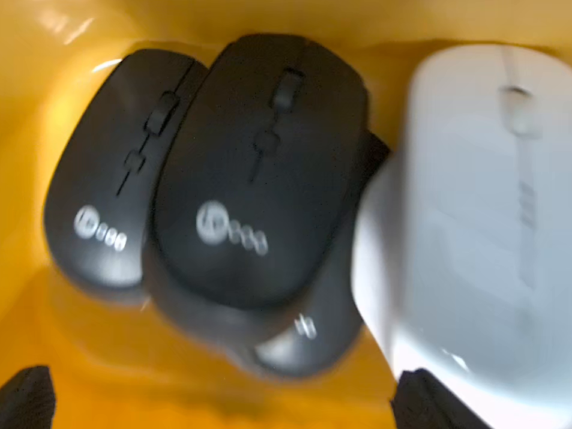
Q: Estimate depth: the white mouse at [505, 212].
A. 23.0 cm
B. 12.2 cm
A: B
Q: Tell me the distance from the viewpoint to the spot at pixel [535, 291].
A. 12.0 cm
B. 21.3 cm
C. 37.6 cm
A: A
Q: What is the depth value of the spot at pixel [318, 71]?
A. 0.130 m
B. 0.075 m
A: A
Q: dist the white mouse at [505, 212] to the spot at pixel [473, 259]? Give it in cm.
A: 1.5 cm
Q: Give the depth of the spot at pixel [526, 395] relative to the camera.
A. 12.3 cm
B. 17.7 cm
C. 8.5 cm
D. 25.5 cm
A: A
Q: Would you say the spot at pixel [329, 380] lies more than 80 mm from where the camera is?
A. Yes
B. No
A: A
